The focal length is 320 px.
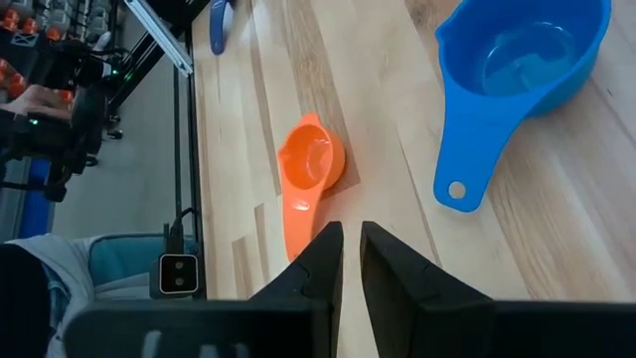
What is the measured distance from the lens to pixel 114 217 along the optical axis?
9.003ft

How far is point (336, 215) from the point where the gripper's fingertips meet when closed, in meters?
0.177

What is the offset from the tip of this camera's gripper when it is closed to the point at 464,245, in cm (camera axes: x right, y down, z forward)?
(8.5, 2.4, 10.6)

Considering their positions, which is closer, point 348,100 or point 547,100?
point 547,100

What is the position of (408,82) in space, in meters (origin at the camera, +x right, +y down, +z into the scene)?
(0.071, -0.082, 0.266)

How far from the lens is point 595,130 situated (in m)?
0.183

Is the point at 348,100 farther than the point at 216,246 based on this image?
No

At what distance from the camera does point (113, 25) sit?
3.261 metres

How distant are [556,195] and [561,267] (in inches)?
1.62

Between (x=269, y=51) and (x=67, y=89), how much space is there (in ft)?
1.552

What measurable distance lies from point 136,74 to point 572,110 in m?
0.712

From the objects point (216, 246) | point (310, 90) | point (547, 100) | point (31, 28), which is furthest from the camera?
point (31, 28)

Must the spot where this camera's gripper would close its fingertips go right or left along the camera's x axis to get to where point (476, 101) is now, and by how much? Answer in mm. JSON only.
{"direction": "right", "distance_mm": 76}

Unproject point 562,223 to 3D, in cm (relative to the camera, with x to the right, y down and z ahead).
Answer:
(13.9, 2.4, 18.4)

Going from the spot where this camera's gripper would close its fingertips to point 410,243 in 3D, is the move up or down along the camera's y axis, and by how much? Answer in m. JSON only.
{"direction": "down", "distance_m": 0.027}

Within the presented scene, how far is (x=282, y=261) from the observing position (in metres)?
0.315

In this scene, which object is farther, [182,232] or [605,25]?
[182,232]

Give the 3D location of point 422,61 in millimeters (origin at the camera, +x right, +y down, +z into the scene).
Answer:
(82, -98, 262)

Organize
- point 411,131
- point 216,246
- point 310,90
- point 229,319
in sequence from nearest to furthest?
point 229,319 → point 411,131 → point 310,90 → point 216,246

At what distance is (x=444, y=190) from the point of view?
0.641ft

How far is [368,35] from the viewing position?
0.996 feet

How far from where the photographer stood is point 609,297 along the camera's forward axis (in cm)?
16.6

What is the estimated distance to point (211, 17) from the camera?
468mm

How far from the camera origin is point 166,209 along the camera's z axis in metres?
2.223

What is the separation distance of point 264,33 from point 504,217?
13.91 inches

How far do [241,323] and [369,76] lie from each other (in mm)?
287

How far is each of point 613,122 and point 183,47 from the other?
56.3 centimetres
